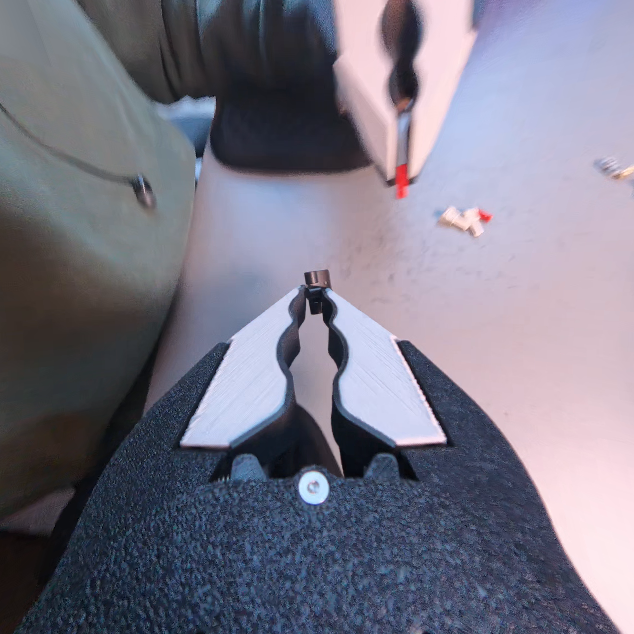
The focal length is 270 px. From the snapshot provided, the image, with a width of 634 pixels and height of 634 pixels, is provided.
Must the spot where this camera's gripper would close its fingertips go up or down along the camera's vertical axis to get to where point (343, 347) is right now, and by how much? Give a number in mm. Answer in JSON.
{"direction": "down", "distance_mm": 25}

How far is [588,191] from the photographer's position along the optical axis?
0.213m

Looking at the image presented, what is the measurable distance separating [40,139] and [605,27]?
1.652 feet

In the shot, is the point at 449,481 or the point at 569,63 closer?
the point at 449,481

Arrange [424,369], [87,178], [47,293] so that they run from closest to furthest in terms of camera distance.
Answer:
[424,369]
[47,293]
[87,178]

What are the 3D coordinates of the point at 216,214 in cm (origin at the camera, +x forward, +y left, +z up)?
(25.9, 9.7, 10.0)

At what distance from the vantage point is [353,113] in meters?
0.136

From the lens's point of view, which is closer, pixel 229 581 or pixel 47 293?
pixel 229 581

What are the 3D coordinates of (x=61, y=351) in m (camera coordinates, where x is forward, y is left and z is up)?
(0.151, 0.145, -0.019)

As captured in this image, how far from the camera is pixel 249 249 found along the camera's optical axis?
0.240 metres

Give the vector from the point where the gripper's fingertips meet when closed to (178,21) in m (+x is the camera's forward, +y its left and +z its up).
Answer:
(0.104, 0.134, 0.271)

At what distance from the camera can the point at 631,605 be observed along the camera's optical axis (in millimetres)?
131

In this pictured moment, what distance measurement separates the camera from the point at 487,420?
0.226ft

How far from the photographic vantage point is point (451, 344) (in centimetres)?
18.8

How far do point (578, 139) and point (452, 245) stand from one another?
15.5 centimetres

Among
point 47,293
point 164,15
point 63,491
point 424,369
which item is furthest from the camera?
point 164,15

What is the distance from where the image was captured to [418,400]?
2.93 inches

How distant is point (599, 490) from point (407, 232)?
20.1cm

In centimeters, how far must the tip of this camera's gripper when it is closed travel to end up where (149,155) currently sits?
18.3

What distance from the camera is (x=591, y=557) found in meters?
0.139

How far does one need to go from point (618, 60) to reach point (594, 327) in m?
0.284

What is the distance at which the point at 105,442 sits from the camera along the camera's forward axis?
0.189m

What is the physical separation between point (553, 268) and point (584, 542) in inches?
6.63

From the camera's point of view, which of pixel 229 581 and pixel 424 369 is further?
pixel 424 369

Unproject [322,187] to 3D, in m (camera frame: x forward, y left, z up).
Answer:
(0.252, -0.005, 0.123)

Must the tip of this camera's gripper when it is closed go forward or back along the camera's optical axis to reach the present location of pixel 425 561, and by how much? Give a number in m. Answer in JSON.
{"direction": "back", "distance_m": 0.110}

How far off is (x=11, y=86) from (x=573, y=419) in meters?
0.361
